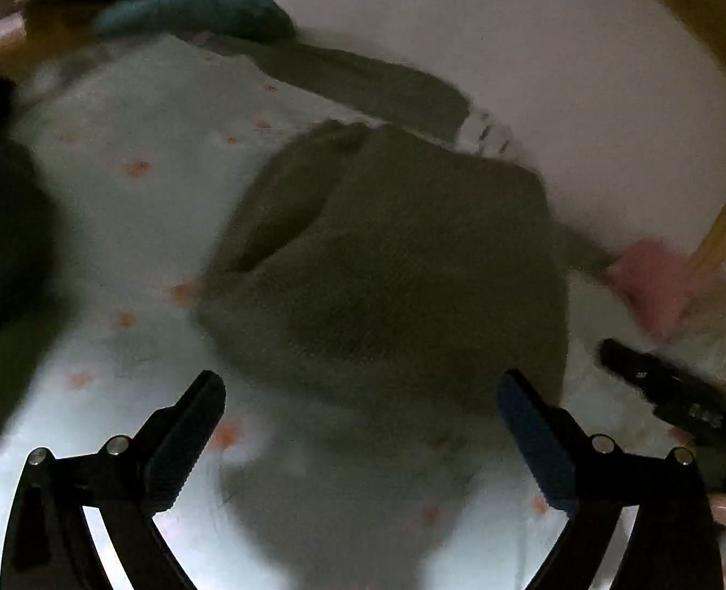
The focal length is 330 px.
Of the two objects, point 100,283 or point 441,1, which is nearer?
point 100,283

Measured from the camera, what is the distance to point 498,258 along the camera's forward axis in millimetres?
298

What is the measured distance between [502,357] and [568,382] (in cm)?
22.2

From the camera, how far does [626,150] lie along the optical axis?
2.029 feet

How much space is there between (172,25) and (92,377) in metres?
0.623

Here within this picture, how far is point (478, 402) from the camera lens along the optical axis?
0.248 metres

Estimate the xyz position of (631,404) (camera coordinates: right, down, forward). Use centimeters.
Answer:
(44.9, 18.8, 40.4)

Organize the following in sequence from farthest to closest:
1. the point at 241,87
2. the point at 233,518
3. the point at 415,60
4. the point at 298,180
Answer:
the point at 415,60, the point at 241,87, the point at 298,180, the point at 233,518

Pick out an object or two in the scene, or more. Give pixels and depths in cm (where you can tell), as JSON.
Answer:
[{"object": "pink cloth", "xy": [653, 281]}, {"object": "teal cloth", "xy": [199, 8]}, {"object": "white striped cuff", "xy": [484, 130]}, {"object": "olive-brown knitted garment", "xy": [395, 260]}, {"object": "white bed sheet", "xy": [112, 227], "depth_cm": 25.9}]

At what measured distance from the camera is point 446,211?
0.976 feet

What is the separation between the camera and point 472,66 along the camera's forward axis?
63.5 cm

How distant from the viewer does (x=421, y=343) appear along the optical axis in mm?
248

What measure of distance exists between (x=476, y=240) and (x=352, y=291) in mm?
134

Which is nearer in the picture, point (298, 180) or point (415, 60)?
point (298, 180)

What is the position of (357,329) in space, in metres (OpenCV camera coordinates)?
(-0.004, 0.025, 0.237)

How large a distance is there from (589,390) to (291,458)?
0.423m

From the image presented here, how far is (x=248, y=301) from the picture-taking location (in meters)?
0.236

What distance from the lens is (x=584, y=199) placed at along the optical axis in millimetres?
758
